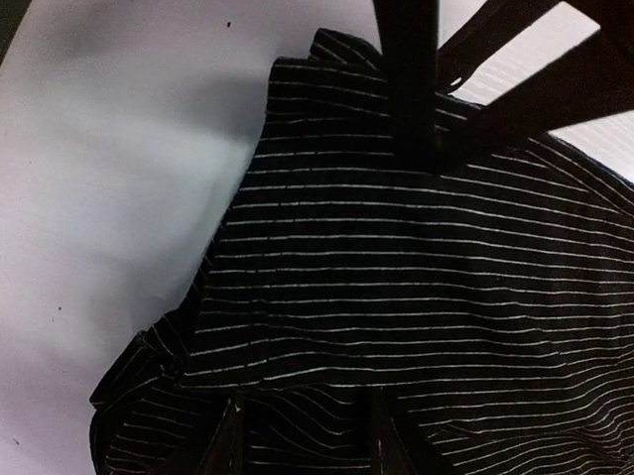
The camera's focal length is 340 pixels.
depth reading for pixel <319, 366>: 9.5 centimetres.
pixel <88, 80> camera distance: 10.1 centimetres.
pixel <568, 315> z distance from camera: 10.3 centimetres.
